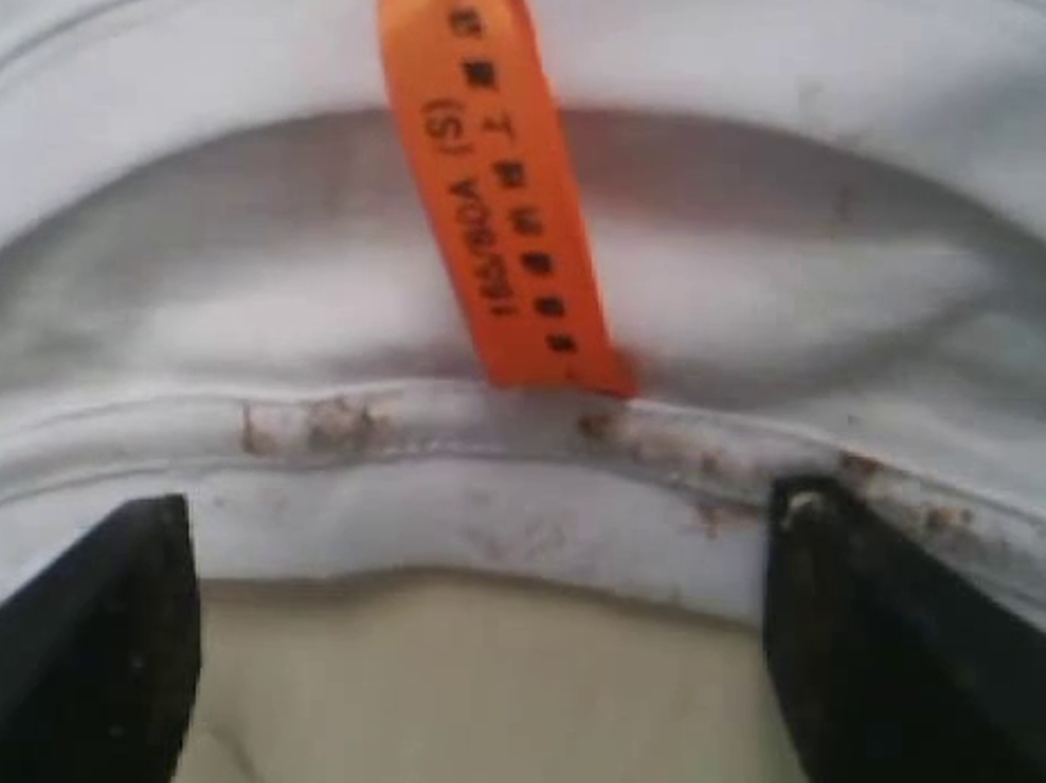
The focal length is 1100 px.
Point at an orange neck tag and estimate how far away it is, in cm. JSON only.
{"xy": [502, 194], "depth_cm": 10.6}
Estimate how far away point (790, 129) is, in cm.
10.0
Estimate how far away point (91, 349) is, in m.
0.13
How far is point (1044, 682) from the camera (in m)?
0.08
